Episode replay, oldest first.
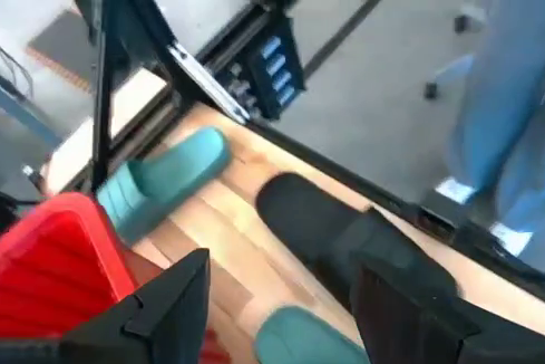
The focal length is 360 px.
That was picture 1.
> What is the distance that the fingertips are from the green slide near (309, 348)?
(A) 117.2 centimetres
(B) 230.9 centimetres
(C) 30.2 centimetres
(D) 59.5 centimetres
C
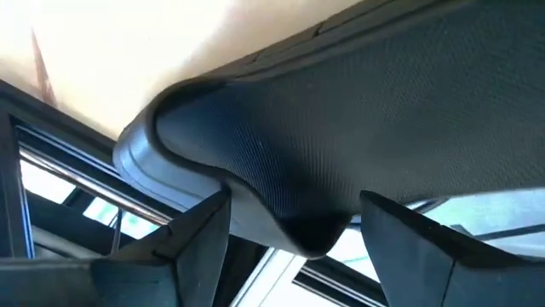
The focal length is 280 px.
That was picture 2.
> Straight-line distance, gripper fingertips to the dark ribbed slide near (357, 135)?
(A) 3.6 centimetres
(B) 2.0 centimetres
A
